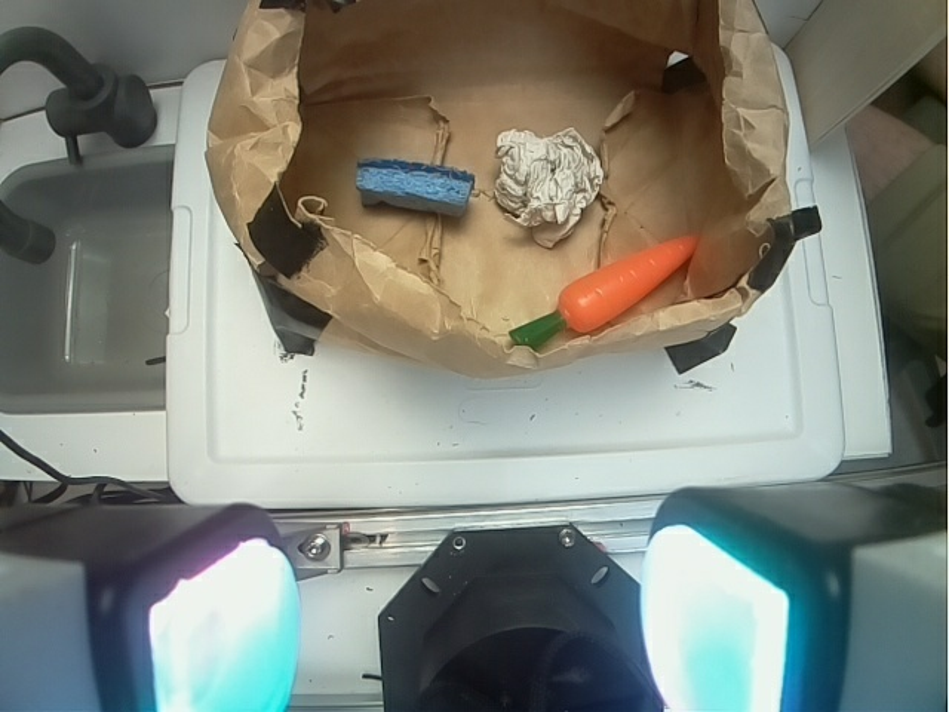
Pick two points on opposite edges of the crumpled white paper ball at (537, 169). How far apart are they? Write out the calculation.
True size ≈ 6.5 cm
Opposite edges: (498, 135), (585, 210)
Apparent size = √((585 - 498)² + (210 - 135)²) = 115 px
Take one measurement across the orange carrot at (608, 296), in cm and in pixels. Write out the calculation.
True size ≈ 2.8 cm
Opposite edges: (593, 271), (619, 314)
Apparent size = √((619 - 593)² + (314 - 271)²) = 50 px
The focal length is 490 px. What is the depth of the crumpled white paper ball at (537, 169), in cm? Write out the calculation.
Distance = focal length × true size / apparent size = 490 × 6.5 / 115 = 27.7 cm
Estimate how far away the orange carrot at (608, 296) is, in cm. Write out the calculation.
Distance = focal length × true size / apparent size = 490 × 2.8 / 50 = 27.4 cm
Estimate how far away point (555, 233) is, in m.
0.288
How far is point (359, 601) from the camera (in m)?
0.289
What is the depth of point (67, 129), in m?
0.311
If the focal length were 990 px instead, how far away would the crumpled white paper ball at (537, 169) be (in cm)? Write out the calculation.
Distance = focal length × true size / apparent size = 990 × 6.5 / 115 = 56.0 cm
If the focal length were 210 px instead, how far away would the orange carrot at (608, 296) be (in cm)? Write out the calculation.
Distance = focal length × true size / apparent size = 210 × 2.8 / 50 = 11.8 cm
